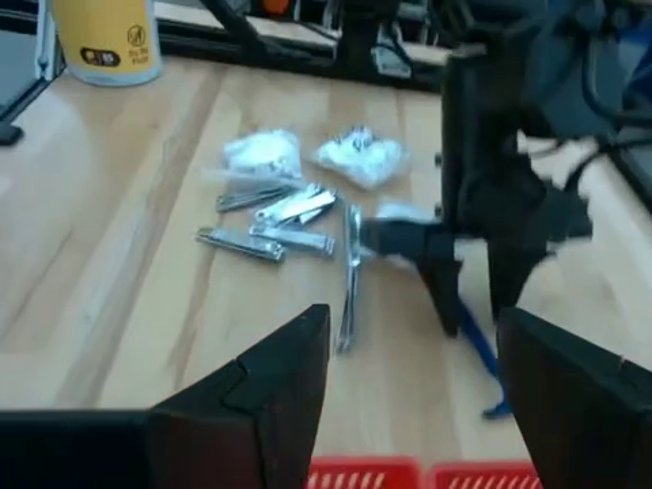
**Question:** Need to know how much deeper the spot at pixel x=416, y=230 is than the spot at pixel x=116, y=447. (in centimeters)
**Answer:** 26.9 cm.

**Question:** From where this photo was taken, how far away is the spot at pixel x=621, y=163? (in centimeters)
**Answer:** 55.8 cm.

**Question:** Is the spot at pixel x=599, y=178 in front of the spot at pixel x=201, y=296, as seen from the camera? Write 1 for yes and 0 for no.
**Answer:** 0

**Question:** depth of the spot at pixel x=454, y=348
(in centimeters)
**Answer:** 33.8 cm.

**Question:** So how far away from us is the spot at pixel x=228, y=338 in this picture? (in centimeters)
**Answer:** 32.6 cm.

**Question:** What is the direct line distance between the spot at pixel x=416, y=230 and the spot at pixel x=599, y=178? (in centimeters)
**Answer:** 38.6 cm.

